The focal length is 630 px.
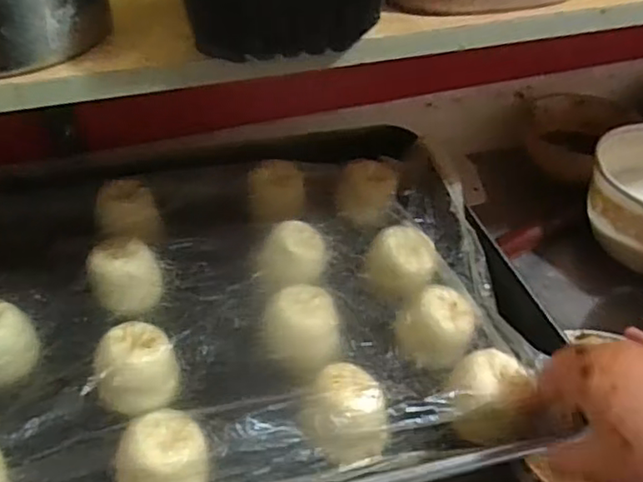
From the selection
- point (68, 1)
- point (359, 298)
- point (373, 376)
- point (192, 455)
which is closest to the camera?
point (68, 1)

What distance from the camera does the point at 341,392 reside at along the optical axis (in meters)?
0.427

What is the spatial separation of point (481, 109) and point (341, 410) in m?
0.593

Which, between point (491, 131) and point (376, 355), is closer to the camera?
point (376, 355)

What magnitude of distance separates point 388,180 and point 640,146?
34.6 centimetres

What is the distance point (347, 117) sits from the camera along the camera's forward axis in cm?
86.8

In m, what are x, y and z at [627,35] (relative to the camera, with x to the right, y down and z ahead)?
(0.446, -0.301, 0.946)

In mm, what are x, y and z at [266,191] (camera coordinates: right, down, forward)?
(-56, -50, 624)

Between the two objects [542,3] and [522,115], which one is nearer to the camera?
[542,3]

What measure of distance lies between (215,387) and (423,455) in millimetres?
150

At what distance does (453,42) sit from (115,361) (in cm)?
31.8

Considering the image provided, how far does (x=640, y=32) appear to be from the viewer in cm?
94.0

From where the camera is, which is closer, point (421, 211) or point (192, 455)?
point (192, 455)

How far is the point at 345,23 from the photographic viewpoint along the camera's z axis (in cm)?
35.4

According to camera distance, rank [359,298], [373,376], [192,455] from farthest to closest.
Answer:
[359,298] > [373,376] > [192,455]

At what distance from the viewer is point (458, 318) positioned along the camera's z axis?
49.5 cm

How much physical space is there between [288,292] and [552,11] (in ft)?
0.890

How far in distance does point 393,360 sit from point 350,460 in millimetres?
81

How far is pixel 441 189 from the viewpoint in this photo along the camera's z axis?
61.0 centimetres

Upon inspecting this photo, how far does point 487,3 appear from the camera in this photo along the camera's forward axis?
40.5 centimetres

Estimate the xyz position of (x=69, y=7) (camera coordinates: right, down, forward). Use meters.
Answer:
(-0.137, -0.127, 0.334)

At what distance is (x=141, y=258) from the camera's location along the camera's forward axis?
0.530m

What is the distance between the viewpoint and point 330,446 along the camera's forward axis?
1.378ft
